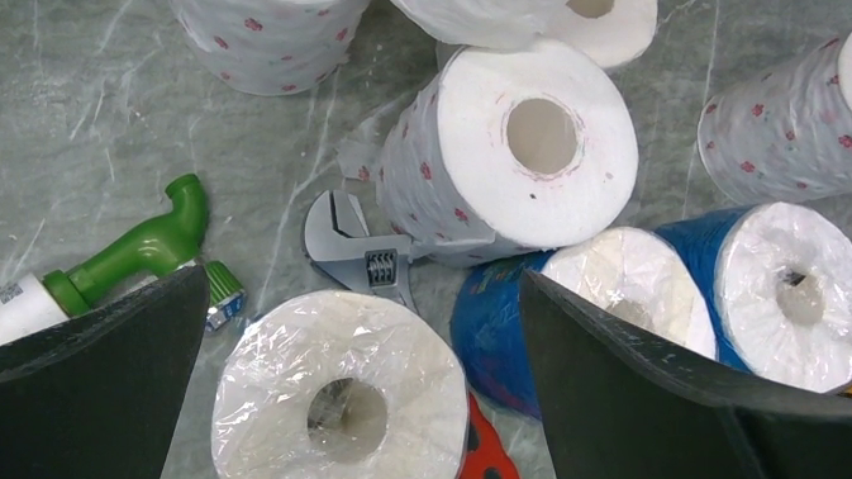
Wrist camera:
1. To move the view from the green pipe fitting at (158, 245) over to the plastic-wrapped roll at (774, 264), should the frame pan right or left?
right
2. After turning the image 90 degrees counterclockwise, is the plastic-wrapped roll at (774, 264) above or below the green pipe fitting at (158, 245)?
above
